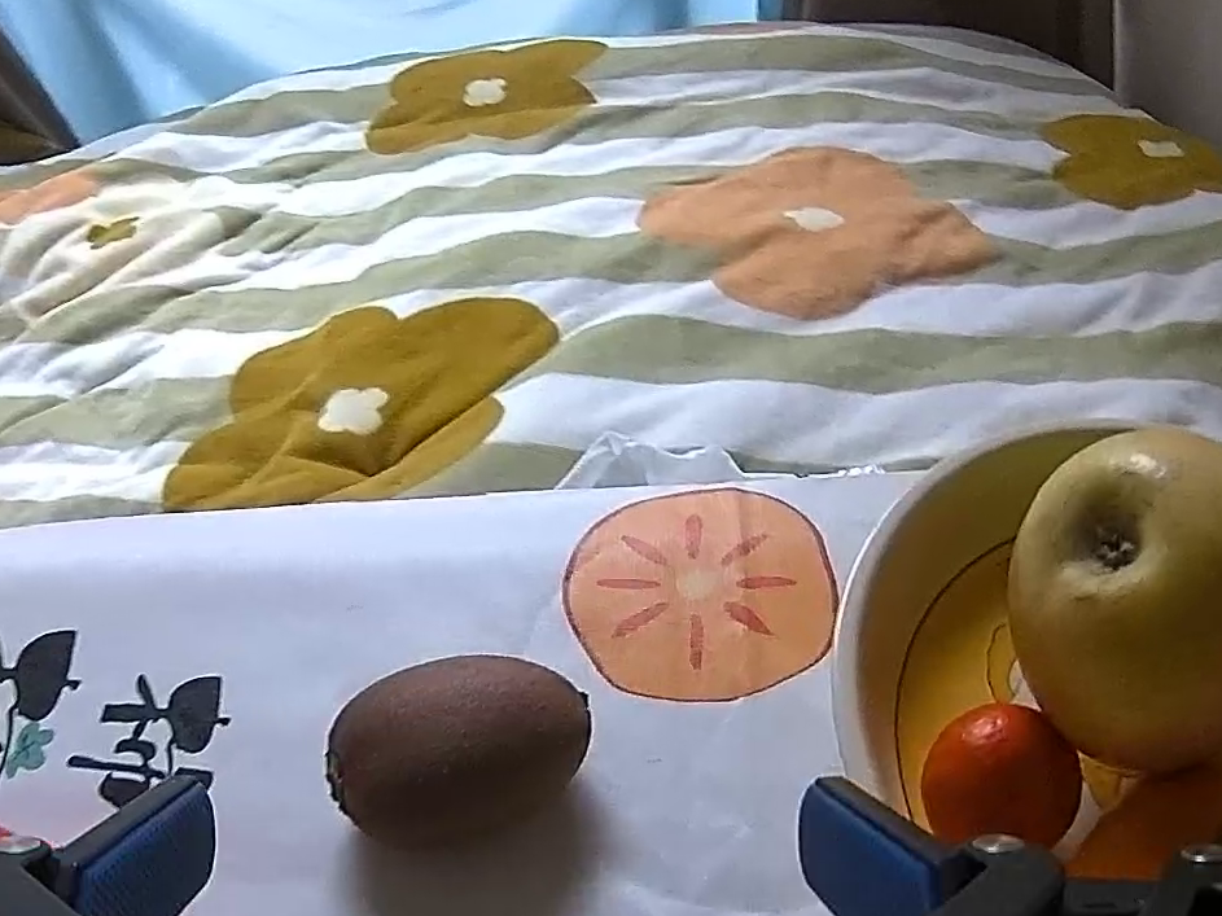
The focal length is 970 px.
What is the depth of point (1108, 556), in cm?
16.5
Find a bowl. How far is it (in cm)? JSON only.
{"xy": [922, 648], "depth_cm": 24.8}
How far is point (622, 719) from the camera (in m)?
0.26
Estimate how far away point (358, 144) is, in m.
1.02
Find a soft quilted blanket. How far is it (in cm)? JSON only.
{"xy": [778, 245], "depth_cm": 73.3}
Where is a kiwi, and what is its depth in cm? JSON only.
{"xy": [454, 748], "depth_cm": 22.9}
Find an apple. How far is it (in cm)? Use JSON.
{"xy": [1151, 590], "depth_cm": 15.4}
